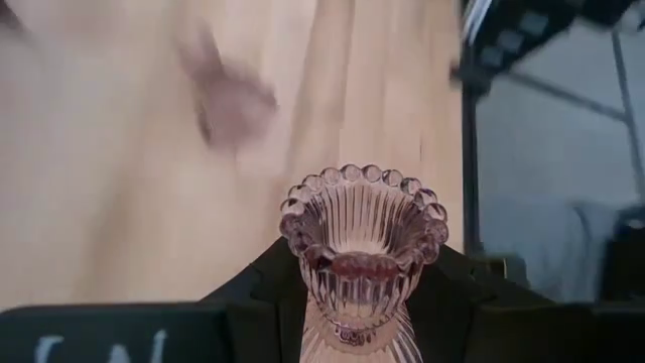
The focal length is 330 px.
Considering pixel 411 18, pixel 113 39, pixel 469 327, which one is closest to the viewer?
pixel 469 327

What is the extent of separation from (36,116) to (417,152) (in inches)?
13.36

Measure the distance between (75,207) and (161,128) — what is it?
0.088 m

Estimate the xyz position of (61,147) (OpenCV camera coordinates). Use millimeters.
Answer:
(-204, -28, 250)

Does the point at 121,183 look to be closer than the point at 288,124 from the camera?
Yes

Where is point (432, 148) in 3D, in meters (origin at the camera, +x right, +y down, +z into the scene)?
(0.119, -0.039, 0.360)

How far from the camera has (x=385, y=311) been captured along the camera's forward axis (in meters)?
0.083

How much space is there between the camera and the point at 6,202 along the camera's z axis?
0.231 meters

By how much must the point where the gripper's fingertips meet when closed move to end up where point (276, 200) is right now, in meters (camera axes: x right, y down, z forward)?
(-0.054, -0.005, 0.183)

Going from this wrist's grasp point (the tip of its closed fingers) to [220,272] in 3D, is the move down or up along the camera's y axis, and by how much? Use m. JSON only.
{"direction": "down", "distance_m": 0.053}

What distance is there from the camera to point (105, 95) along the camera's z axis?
269 millimetres

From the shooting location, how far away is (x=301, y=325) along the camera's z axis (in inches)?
3.30

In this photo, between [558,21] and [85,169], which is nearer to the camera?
[85,169]

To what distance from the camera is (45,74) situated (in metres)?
0.259

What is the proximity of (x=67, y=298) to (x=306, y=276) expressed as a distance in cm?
23.8

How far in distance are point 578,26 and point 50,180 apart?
28.04 inches

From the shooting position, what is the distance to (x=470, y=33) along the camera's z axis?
420 millimetres

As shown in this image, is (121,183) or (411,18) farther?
(411,18)

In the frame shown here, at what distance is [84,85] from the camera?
26.5cm

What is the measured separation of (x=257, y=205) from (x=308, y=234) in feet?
0.693

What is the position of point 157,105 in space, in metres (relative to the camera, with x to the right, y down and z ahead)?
(-0.145, -0.068, 0.280)

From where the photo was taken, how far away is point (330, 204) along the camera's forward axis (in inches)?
3.39

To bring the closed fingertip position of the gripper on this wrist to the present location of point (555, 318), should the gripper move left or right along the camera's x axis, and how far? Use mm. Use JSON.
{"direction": "right", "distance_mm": 20}

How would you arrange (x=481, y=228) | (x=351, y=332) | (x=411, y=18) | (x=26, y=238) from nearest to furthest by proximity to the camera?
(x=351, y=332), (x=26, y=238), (x=481, y=228), (x=411, y=18)

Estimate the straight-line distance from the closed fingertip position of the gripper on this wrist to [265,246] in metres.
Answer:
0.185

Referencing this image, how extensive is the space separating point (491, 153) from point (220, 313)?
48.7 centimetres

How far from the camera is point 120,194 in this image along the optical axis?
0.835 ft
